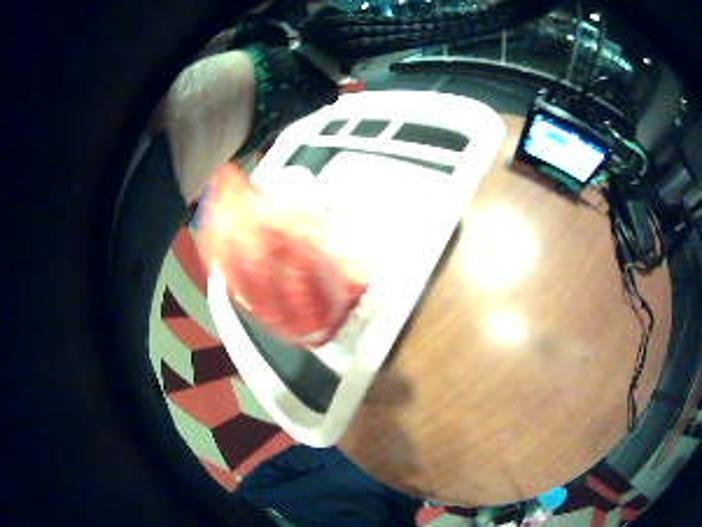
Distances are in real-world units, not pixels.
Query: Report the point-to-point distance between the point at (553,273) and the point at (528,227). Roughly is fine.
Result: 7 centimetres
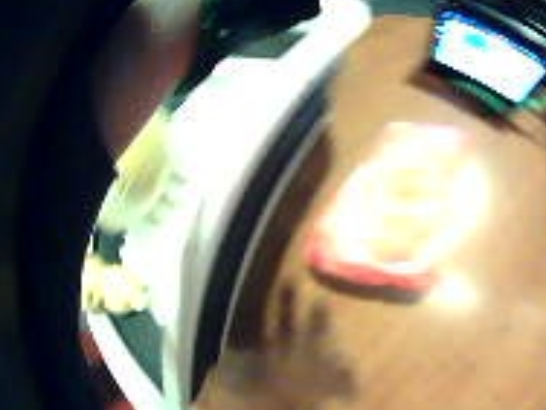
Query: Report the point-to-point distance between the point at (280,341) and the point at (323,382). Roughly is fine.
Result: 6 centimetres
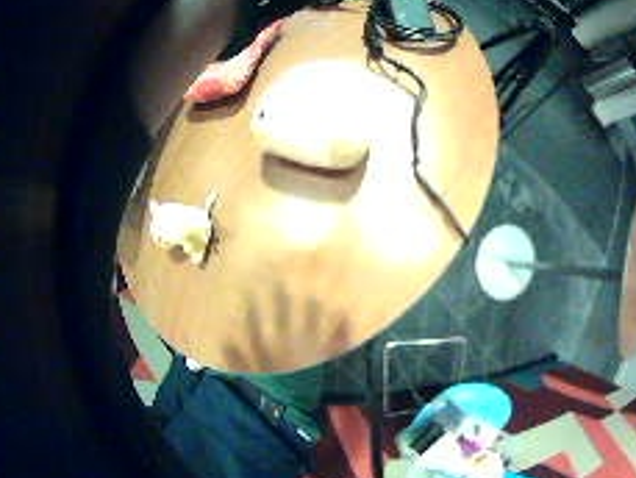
Query: Report the point-to-point distance between the point at (312,215) and the point at (479,73). Roughly is fine.
Result: 32 centimetres
